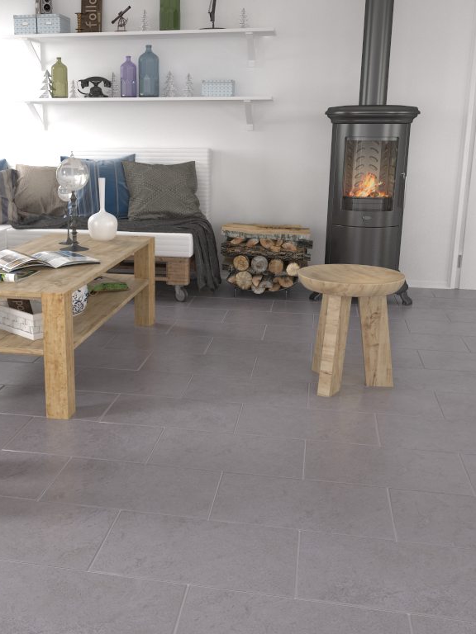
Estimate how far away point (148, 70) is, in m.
4.824
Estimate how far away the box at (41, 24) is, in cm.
503.2
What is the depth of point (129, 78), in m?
4.879
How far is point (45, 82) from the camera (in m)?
5.019
